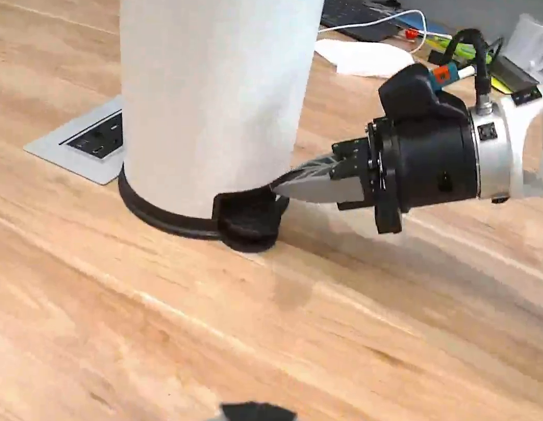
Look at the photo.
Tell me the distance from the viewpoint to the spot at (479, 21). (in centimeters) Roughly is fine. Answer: It's about 119 centimeters away.
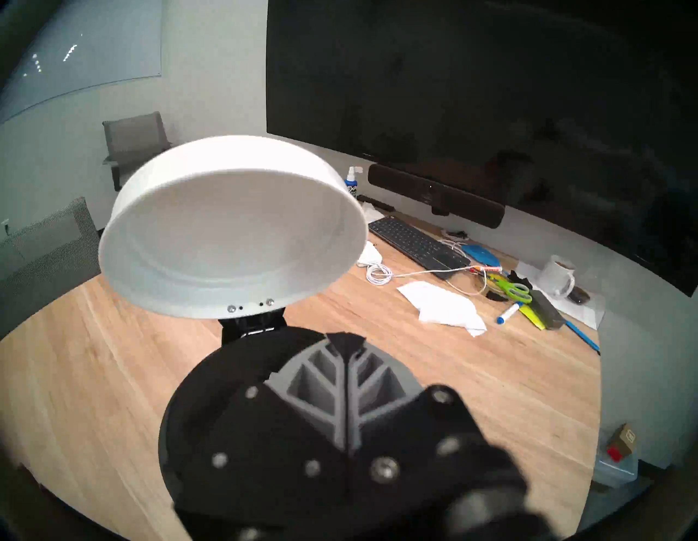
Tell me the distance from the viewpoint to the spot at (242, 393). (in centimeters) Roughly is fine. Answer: It's about 8 centimeters away.
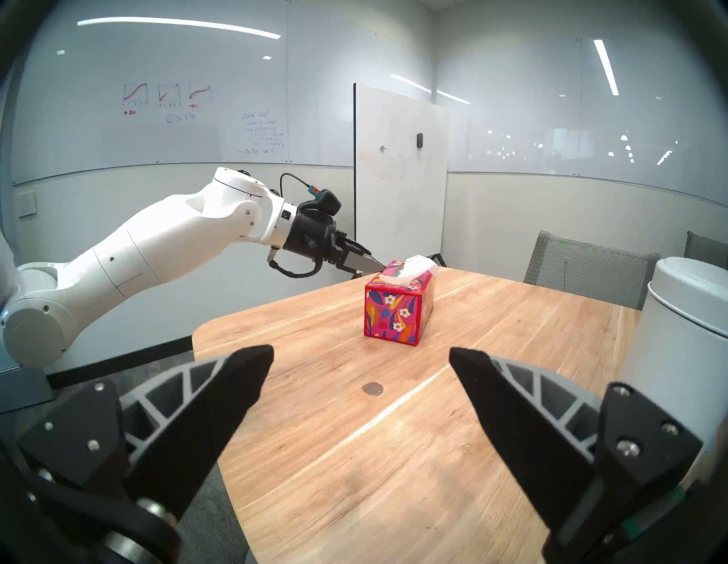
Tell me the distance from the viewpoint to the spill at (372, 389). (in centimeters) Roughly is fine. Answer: It's about 45 centimeters away.
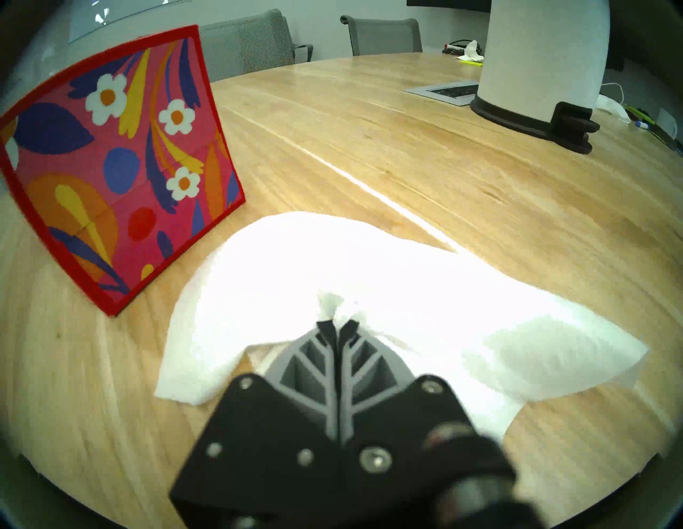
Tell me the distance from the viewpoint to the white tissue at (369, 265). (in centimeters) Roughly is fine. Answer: It's about 14 centimeters away.
